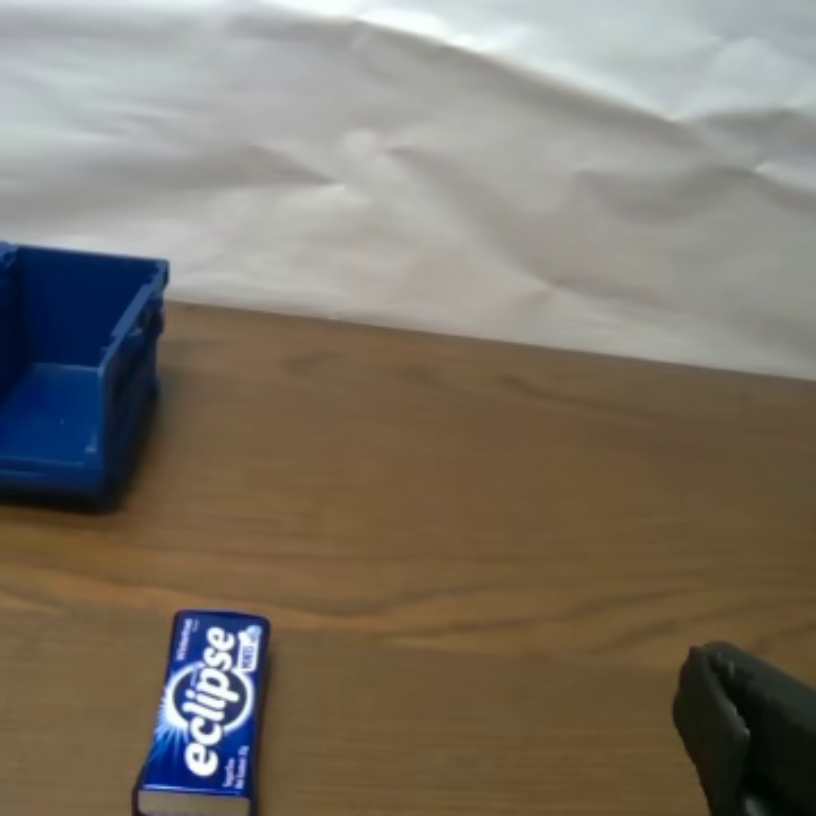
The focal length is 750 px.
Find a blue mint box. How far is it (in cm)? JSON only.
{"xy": [200, 769], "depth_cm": 23.4}
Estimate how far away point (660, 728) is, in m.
0.305
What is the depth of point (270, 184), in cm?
54.1
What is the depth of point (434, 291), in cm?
58.4
